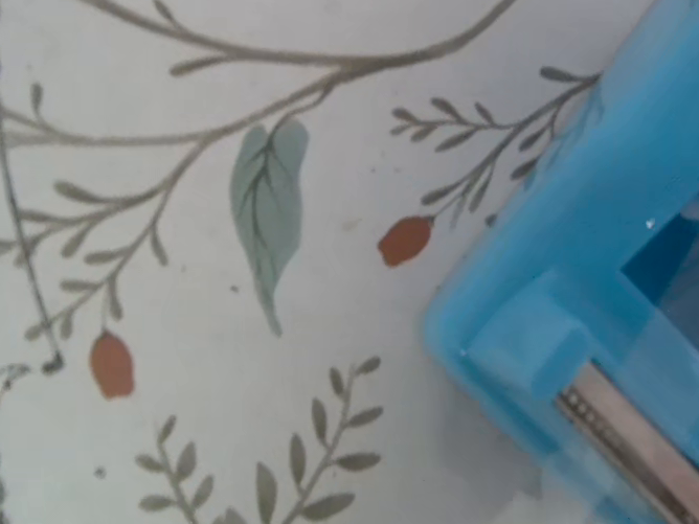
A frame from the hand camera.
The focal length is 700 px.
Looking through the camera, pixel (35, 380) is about 12.4 centimetres away.
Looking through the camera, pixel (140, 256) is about 12.3 centimetres away.
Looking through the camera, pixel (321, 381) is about 12.4 centimetres away.
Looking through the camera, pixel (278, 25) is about 12.2 centimetres away.
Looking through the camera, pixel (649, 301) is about 9.8 centimetres away.
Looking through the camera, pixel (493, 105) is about 12.3 centimetres away.
